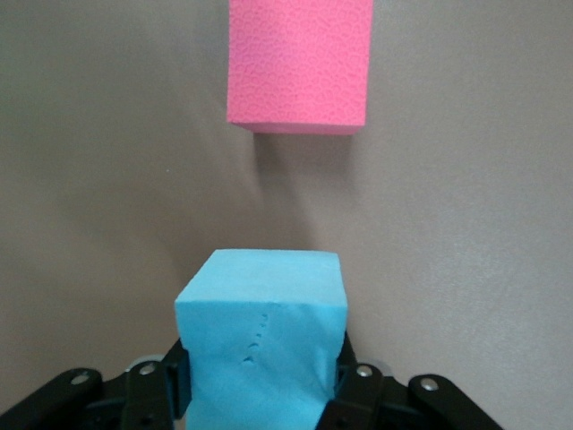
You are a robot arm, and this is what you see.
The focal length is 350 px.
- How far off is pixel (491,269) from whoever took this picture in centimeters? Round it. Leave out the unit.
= 21
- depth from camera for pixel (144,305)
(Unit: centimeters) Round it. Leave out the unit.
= 23
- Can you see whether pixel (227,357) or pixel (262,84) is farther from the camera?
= pixel (262,84)
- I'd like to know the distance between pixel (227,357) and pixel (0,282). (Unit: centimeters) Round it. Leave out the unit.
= 22
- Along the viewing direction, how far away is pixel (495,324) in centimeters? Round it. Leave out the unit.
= 21
